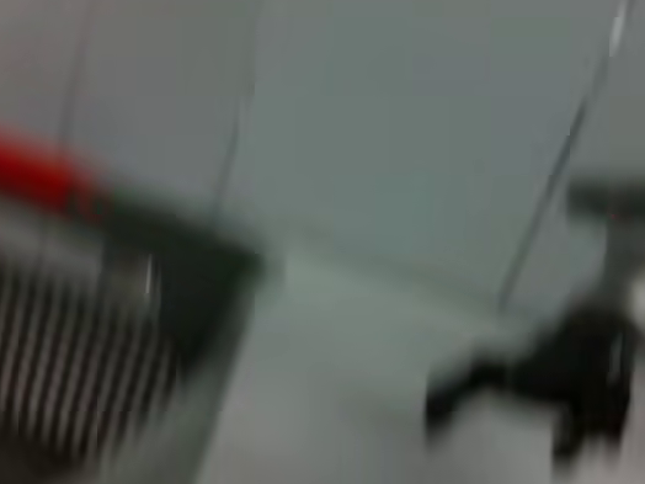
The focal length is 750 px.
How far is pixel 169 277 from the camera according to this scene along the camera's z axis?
378 millimetres

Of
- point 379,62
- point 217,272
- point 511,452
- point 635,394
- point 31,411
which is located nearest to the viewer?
point 217,272

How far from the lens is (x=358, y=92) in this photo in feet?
3.000

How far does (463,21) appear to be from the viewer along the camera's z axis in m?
0.858

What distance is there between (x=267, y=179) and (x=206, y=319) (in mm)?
623

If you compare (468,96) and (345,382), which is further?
(468,96)

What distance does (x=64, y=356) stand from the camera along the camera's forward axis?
41.7 cm

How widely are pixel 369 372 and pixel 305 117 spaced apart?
1.322ft

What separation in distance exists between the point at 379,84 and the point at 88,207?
57.7cm

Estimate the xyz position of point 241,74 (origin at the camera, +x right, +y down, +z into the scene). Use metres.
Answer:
(-0.096, -0.201, 0.897)

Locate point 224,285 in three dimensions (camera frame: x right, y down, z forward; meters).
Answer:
(-0.047, 0.021, 0.363)

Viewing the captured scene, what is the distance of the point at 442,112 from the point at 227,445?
527mm

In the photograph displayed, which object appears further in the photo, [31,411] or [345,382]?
[345,382]

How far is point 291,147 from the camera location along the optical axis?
961 millimetres

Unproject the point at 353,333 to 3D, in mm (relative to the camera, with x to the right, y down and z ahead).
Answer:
(30, 88, 718)

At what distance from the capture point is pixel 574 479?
57.8cm

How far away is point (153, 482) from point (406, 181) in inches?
26.59

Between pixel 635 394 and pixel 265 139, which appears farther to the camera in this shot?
pixel 265 139

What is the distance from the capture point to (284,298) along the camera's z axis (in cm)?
74.9

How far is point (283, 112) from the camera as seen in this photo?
0.951 m

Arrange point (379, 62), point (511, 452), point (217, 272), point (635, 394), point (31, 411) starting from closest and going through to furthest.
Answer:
point (217, 272), point (31, 411), point (511, 452), point (635, 394), point (379, 62)

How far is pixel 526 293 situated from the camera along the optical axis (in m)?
0.910

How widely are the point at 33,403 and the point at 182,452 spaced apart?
0.157 m
